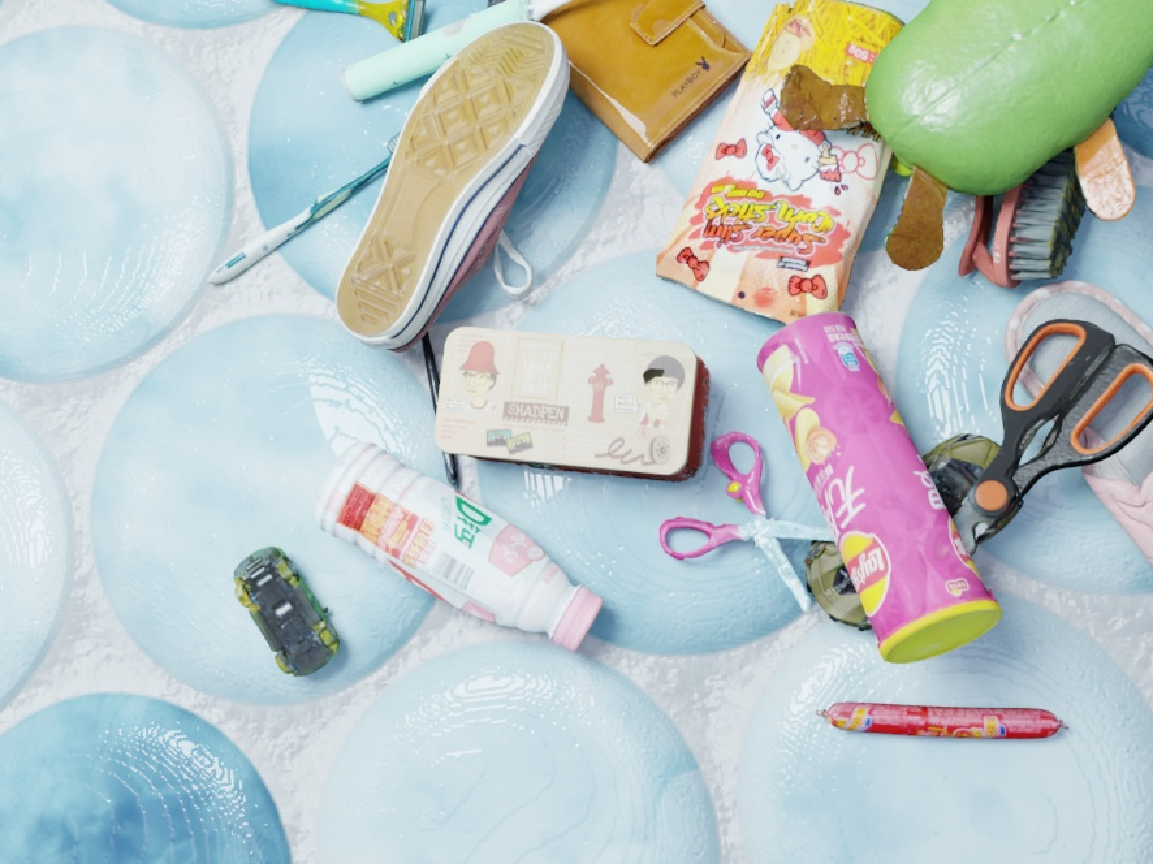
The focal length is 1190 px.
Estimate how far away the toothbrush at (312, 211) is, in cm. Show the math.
Edge pixels: (211, 284), (393, 153)
True size parallel to the image plane ~ 16.1 cm
Size in the image = sqrt((393 - 211)**2 + (284 - 153)**2) = 224 px
Depth = focal length * true size / size in the image = 1190 * 16.1 / 224 = 85.5 cm
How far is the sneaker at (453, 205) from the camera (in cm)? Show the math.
Edge pixels: (533, 21), (372, 345)
True size parallel to the image plane ~ 24.6 cm
Size in the image = sqrt((533 - 372)**2 + (345 - 21)**2) = 362 px
Depth = focal length * true size / size in the image = 1190 * 24.6 / 362 = 80.9 cm
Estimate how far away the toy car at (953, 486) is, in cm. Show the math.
Edge pixels: (971, 433), (831, 618)
True size parallel to the image plane ~ 14.9 cm
Size in the image = sqrt((971 - 831)**2 + (618 - 433)**2) = 232 px
Depth = focal length * true size / size in the image = 1190 * 14.9 / 232 = 76.4 cm
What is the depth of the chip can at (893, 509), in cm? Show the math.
Edge pixels: (784, 326), (948, 652)
True size parallel to the image plane ~ 22.1 cm
Size in the image = sqrt((948 - 784)**2 + (652 - 326)**2) = 365 px
Depth = focal length * true size / size in the image = 1190 * 22.1 / 365 = 72.1 cm
